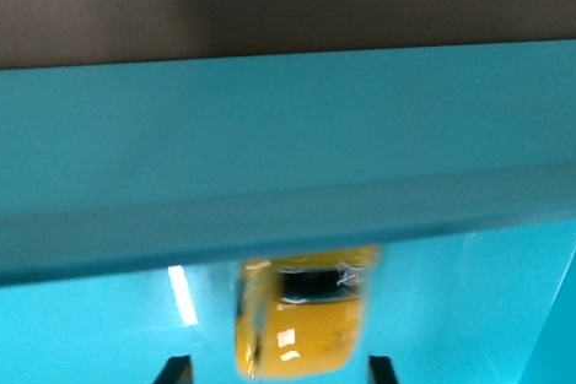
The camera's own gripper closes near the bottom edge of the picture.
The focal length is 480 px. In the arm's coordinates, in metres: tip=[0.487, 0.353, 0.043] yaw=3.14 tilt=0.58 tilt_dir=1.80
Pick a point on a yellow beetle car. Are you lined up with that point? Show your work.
Yellow beetle car: at (295, 315)
Where the gripper would land: (275, 346)
Offset right in the picture ≈ 0.008 m
Offset up in the picture ≈ 0.014 m
Picture right, in the arm's axes = (cos(yaw), sin(yaw)) = (cos(3.14), sin(3.14)) = (-1.000, 0.002)
Picture up, in the arm's axes = (-sin(yaw), cos(yaw)) = (-0.002, -1.000)
Move = offset right × picture right + offset up × picture up = 0.008 × (-1.000, 0.002) + 0.014 × (-0.002, -1.000) = (-0.008, -0.014) m
Target = tip + move = (0.487, 0.353) + (-0.008, -0.014) = (0.479, 0.339) m
Length of the move = √((-0.008)² + (-0.014)²) = 0.016 m
Lined up (within 0.02 m)? 0.016 < 0.02, so yes
